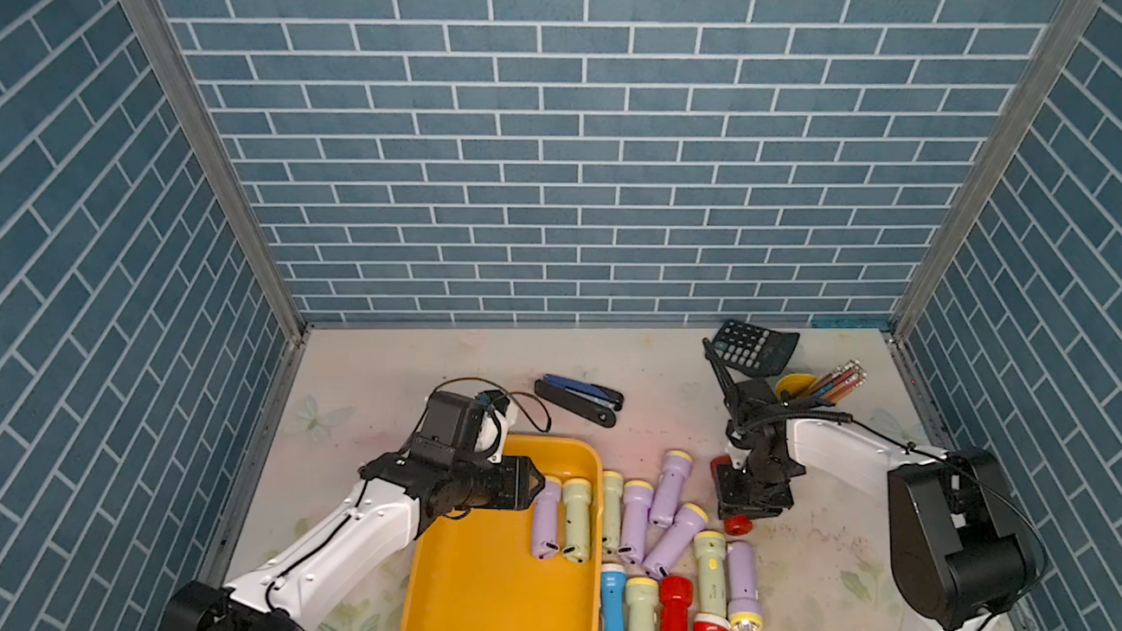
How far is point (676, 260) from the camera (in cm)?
116.9
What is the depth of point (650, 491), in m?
0.977
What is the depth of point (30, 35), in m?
0.669
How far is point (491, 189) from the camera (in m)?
1.055
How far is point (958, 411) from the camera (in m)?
1.116
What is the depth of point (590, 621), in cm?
81.4
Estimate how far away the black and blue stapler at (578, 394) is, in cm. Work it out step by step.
Real span ≈ 15.4 cm
Edge pixels: (539, 376), (618, 413)
Apparent span = √((618 − 539)² + (413 − 376)²) = 87 px
Focal length ≈ 640 px
Distance from the camera = focal length × real span ÷ apparent span = 640 × 15.4 ÷ 87 = 113.3 cm
